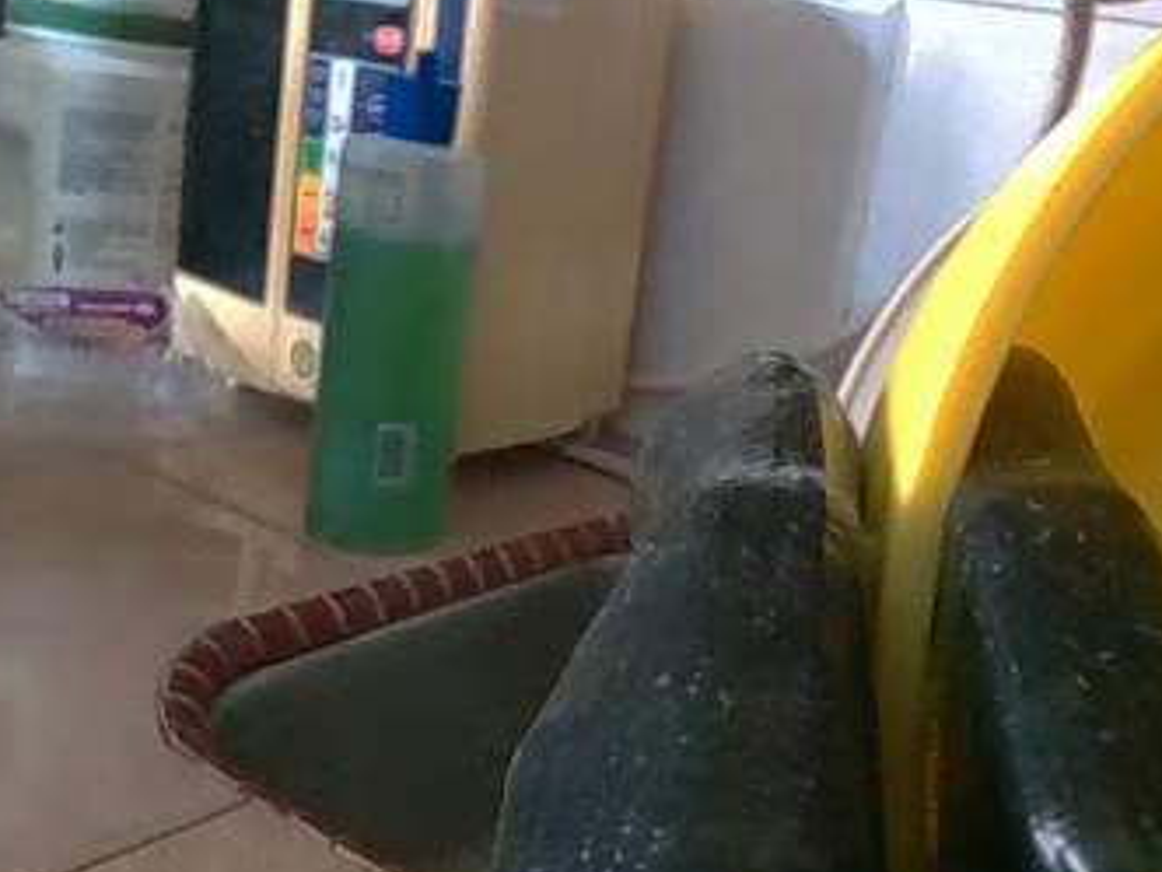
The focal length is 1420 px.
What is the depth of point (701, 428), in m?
0.081
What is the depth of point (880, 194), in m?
0.715
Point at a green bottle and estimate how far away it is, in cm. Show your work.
Position in the image: (411, 197)
Endpoints: (372, 547), (415, 146)
Size in pixels = √((415 − 372)² + (547 − 146)²) = 403 px
Actual size ≈ 16.3 cm
Distance from the camera = focal length × actual size / size in pixels = 1420 × 16.3 / 403 = 57.4 cm
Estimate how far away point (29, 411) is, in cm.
68.2
